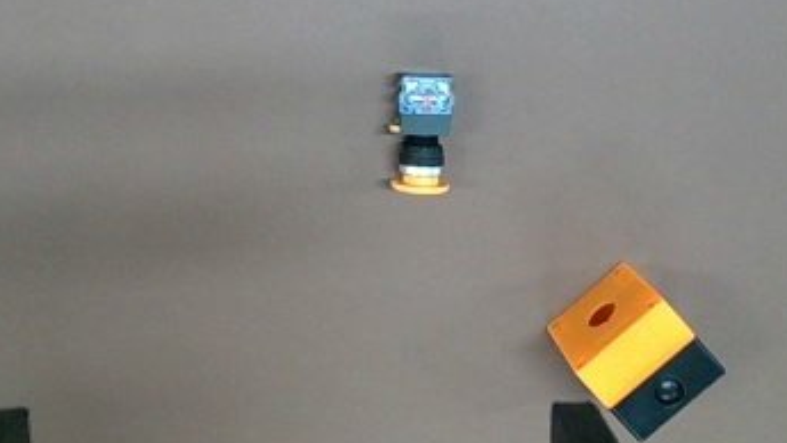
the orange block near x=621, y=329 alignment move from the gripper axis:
18.3 cm to the right / 12.7 cm down
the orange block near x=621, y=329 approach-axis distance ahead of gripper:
36.9 cm
